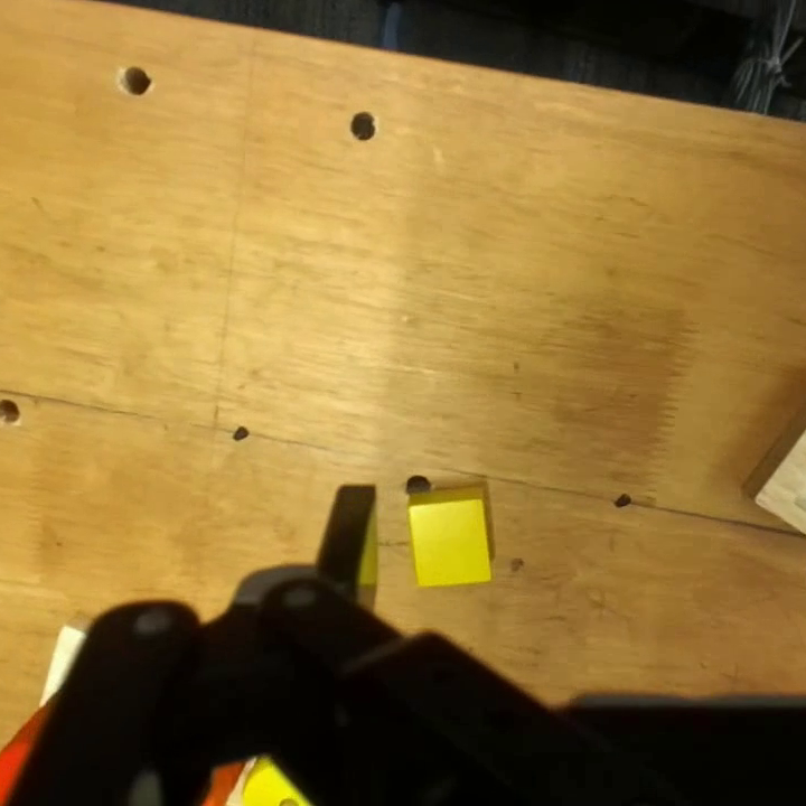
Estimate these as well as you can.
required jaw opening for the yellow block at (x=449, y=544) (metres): 0.027
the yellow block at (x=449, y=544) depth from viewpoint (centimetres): 29.6
